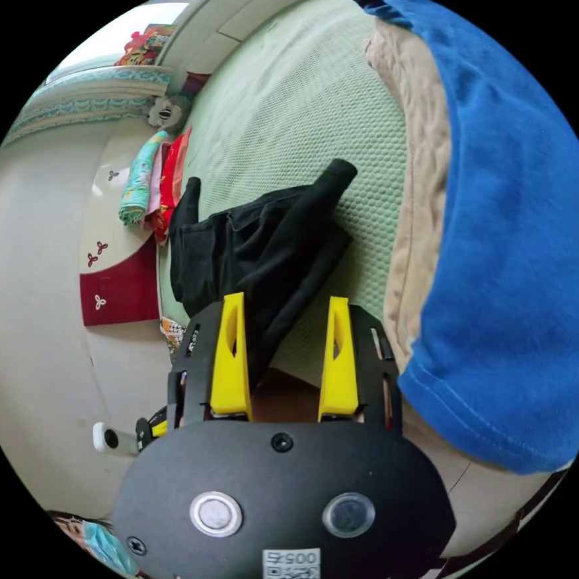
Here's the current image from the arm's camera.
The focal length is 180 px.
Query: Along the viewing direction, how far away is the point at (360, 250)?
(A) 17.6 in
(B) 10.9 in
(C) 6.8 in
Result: (C)
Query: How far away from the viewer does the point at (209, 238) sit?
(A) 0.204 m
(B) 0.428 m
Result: (B)
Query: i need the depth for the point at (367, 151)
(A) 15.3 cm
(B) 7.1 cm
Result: (A)
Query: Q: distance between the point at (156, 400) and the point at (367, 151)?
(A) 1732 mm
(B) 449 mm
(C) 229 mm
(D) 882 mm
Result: (A)
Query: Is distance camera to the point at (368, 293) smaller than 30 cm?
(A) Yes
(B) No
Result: (A)
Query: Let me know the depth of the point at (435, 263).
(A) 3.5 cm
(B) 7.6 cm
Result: (B)
